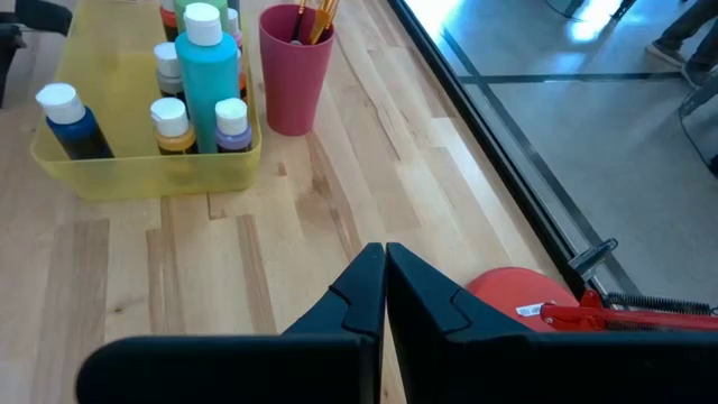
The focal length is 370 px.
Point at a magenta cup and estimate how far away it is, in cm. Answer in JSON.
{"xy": [296, 67], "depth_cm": 36.4}
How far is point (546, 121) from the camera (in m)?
2.041
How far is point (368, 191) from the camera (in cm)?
42.4
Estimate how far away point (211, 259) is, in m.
0.341
